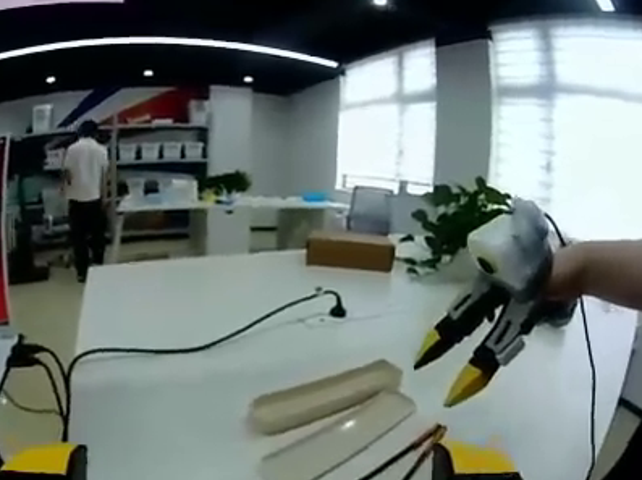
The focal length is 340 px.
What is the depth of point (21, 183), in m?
3.018
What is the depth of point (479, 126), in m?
2.404
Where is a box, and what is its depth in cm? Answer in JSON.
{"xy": [333, 249], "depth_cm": 112.3}
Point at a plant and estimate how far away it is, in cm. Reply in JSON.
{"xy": [232, 183], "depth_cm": 337.0}
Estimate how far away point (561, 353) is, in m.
0.579
